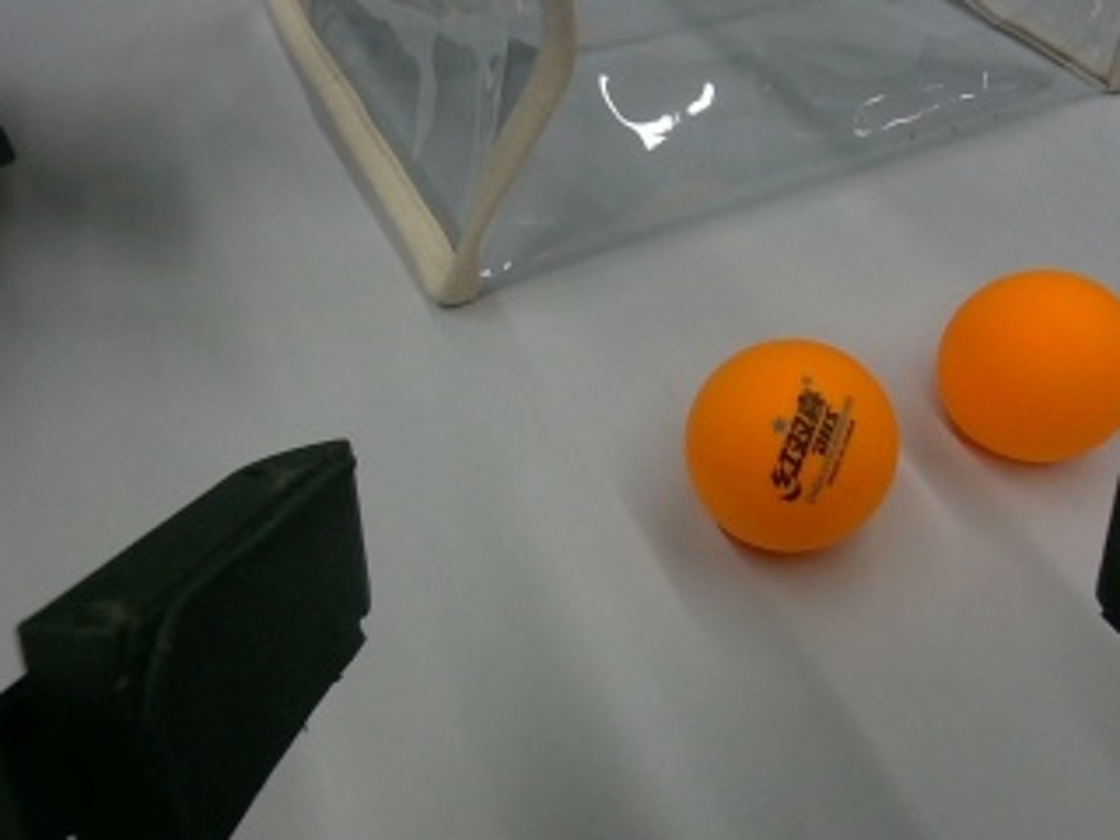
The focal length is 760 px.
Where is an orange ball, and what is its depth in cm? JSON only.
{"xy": [789, 428], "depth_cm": 12.6}
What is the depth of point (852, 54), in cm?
27.7
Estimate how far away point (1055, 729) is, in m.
0.131
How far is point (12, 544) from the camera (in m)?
0.149
